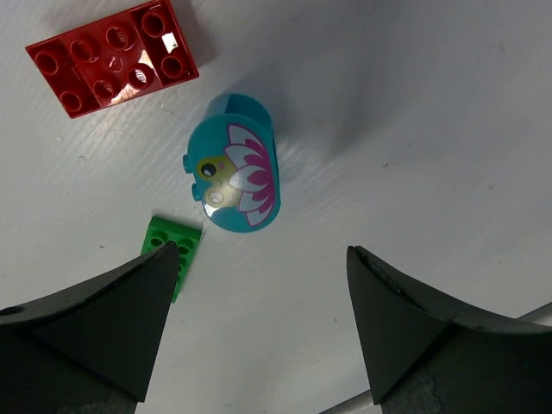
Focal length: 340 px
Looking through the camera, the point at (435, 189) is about 19.7 centimeters away.
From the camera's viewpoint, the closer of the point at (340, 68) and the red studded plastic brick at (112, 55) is the red studded plastic brick at (112, 55).
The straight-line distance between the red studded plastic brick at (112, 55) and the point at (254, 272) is 15.4 centimeters.
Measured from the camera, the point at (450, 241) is 22.0 centimeters away.
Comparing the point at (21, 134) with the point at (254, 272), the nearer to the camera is the point at (21, 134).
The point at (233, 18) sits 14.6 centimeters from the camera.
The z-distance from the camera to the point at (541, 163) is 18.8 centimeters.
